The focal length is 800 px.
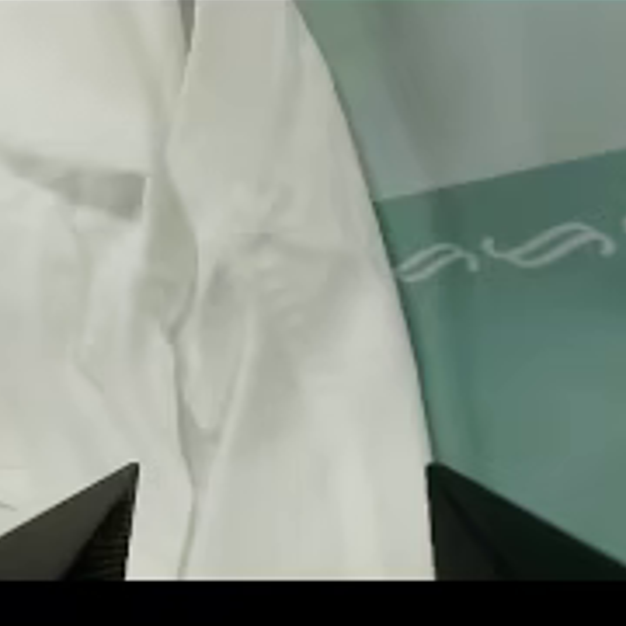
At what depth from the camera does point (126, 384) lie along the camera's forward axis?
1.060 ft

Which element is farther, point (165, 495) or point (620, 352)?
point (165, 495)

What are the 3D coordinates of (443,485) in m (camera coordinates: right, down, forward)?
(0.030, 0.039, 0.182)

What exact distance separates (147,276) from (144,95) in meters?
0.07

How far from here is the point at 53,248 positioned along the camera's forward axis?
1.090 feet

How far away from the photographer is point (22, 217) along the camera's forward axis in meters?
0.34

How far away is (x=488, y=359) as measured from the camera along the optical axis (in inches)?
8.49

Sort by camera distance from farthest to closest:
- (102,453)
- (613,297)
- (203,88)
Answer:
(102,453)
(203,88)
(613,297)

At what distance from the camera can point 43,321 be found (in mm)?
353

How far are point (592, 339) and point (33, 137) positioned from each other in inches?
9.03

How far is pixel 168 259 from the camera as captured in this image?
0.943 feet

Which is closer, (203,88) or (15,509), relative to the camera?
(203,88)

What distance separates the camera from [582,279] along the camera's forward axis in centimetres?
19.3

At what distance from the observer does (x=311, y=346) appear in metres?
0.25

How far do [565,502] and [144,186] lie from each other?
174 mm

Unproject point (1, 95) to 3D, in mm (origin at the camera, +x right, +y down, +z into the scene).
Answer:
(-127, -89, 321)

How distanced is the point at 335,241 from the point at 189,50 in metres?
0.08

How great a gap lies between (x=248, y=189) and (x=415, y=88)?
68 millimetres

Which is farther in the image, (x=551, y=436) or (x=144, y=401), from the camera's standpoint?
(x=144, y=401)

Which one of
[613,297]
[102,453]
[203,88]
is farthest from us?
[102,453]

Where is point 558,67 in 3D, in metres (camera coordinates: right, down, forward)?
(0.054, -0.055, 0.182)

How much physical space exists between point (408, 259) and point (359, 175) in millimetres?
27

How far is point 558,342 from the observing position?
20.1 cm
